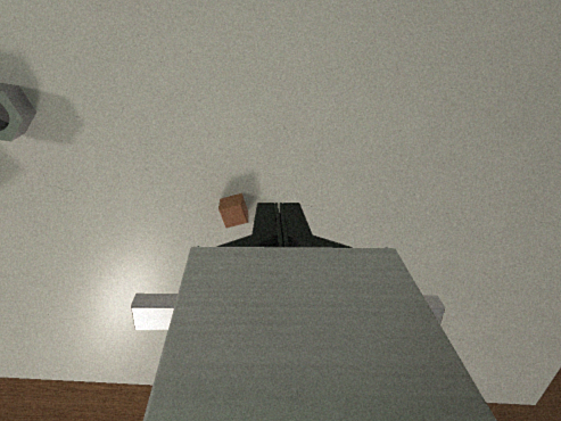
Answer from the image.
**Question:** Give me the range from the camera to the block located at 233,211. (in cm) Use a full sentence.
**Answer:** Along the camera's viewing axis, the block located at 233,211 is 26.3 cm out.

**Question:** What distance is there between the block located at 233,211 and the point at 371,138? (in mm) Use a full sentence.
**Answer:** The block located at 233,211 and the point at 371,138 sit about 107 mm from each other.

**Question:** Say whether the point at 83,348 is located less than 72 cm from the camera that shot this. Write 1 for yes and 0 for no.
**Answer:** 1

